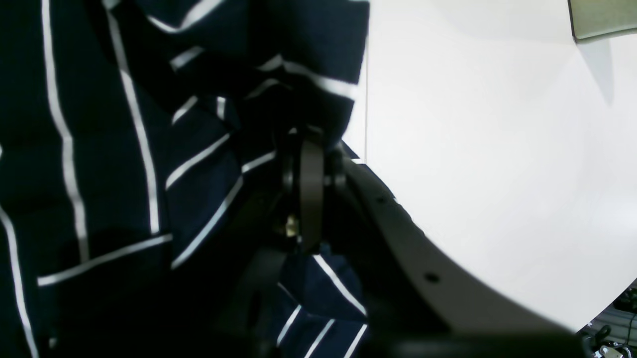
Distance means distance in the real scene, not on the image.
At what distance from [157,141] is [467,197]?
242mm

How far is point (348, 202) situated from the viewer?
0.283 feet

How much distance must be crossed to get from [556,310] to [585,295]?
9.6cm

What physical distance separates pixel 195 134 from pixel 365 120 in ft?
0.36

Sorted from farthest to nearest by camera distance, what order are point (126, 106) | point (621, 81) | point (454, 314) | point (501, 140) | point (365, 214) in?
point (621, 81)
point (501, 140)
point (126, 106)
point (365, 214)
point (454, 314)

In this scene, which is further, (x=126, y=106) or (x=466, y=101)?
(x=466, y=101)

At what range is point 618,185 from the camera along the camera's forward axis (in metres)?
0.43

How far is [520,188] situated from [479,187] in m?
0.07

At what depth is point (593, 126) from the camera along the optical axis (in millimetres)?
378

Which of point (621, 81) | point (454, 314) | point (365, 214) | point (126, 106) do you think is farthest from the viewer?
point (621, 81)

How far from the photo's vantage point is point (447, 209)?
0.23 meters

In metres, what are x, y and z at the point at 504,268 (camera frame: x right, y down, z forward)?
(0.190, 0.091, 0.278)

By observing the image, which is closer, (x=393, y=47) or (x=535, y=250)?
(x=393, y=47)

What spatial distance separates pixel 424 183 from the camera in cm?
21.7

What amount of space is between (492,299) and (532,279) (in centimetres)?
34.3

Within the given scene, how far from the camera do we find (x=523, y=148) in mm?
288

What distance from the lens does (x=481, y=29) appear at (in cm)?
24.7

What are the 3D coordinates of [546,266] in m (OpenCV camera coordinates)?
(0.271, 0.105, 0.323)

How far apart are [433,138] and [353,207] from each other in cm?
16.5

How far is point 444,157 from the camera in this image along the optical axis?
22.8 cm

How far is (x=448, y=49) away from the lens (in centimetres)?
22.6

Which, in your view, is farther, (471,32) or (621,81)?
(621,81)

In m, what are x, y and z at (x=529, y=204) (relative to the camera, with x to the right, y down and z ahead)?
(0.230, 0.027, 0.298)
